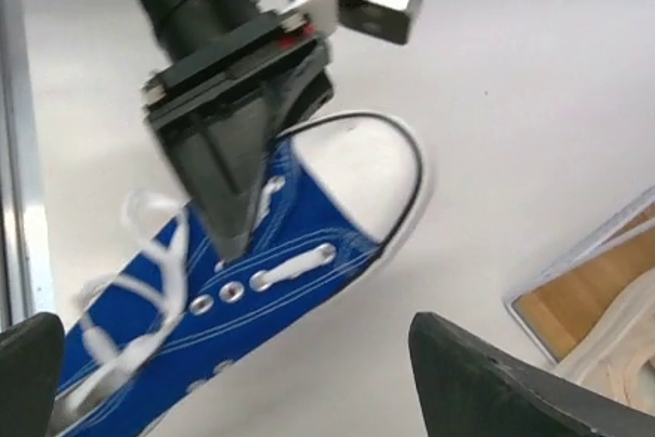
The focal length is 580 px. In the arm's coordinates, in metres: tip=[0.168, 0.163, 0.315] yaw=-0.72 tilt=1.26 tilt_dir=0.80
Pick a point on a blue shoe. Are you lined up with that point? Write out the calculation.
Blue shoe: pixel (346, 193)
Where the gripper would land if it went straight down: (184, 433)
Error right in the picture ≈ 0.065 m
Error up in the picture ≈ 0.093 m
Picture right, in the arm's axes = (cos(yaw), sin(yaw)) = (cos(-0.72), sin(-0.72)) = (0.752, -0.659)
Picture up, in the arm's axes = (-sin(yaw), cos(yaw)) = (0.659, 0.752)
Move = error right · picture right + error up · picture up = 0.065 · (0.752, -0.659) + 0.093 · (0.659, 0.752) = (0.110, 0.027) m
Goal = tip + move = (0.168, 0.163) + (0.110, 0.027) = (0.278, 0.190) m
Distance to move = √(0.110² + 0.027²) = 0.113 m
Lined up (within 0.02 m)? 0.113 ≥ 0.02, so no
